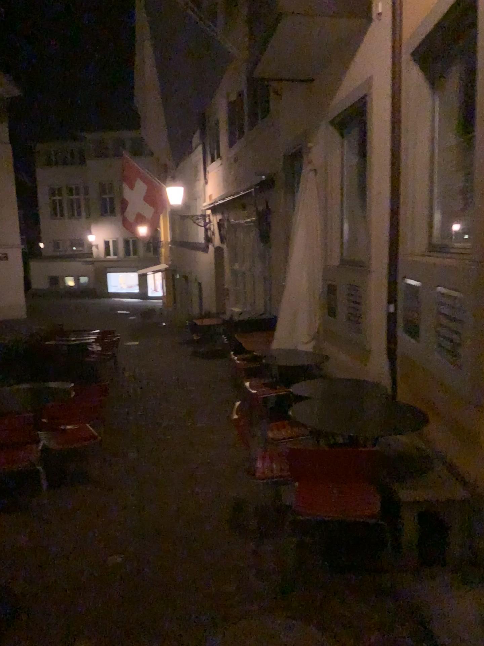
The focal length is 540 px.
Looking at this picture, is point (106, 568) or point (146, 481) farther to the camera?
point (146, 481)

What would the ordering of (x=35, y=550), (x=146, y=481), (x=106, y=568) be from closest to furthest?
(x=106, y=568)
(x=35, y=550)
(x=146, y=481)

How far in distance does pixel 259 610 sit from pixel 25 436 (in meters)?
1.95

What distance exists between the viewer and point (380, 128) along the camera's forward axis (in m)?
4.60

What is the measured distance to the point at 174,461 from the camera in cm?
472

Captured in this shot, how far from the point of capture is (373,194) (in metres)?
4.81

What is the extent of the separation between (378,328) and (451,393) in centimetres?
176

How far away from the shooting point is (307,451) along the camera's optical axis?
255 cm

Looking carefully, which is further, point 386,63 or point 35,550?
point 386,63

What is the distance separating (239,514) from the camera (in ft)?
11.6

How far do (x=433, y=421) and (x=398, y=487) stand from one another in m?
0.74

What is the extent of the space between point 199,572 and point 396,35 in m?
4.04

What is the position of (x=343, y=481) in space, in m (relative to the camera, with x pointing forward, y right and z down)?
(2.53, 0.48, 0.78)

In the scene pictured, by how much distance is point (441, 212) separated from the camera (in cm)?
366

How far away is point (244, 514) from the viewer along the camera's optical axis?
3.53m

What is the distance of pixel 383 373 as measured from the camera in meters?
4.79

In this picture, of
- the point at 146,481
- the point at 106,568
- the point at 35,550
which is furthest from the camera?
the point at 146,481

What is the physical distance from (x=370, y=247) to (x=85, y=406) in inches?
110

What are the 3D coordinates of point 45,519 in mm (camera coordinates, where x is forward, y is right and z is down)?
(3615, -1313, 1367)

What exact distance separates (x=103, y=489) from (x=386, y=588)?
90.8 inches

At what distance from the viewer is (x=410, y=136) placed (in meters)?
3.81

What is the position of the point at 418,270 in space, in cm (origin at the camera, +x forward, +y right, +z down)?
(368, 121, -31)
